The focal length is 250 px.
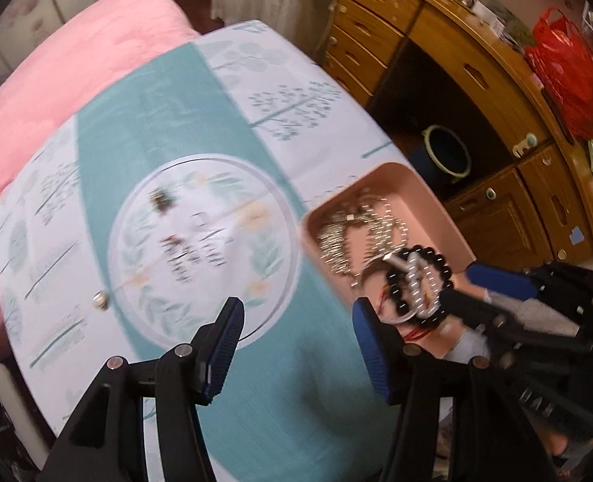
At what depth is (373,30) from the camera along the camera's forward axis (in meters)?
0.59

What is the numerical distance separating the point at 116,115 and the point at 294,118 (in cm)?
25.8

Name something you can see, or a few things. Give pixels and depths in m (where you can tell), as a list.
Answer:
- small ring (100, 299)
- tray (434, 199): 0.212 m

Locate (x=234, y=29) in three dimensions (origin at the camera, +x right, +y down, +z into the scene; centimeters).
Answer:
(-10.9, -36.4, 30.1)

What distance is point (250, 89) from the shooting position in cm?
27.2

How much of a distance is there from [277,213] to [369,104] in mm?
890

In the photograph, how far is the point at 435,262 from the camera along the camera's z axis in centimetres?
23.7

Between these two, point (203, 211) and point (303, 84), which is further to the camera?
point (303, 84)

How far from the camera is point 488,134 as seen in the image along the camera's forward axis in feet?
2.27

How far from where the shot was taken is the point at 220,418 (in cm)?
19.2

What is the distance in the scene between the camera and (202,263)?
8.82 inches

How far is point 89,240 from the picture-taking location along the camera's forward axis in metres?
0.21

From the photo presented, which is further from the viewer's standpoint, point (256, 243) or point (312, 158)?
point (312, 158)

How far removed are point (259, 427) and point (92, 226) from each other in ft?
0.94

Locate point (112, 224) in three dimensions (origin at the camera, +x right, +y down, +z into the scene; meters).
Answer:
(-0.206, -0.017, 0.220)

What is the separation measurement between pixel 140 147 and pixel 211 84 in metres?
0.13

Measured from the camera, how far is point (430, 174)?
87.2 cm

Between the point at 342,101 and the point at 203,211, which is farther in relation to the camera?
the point at 342,101
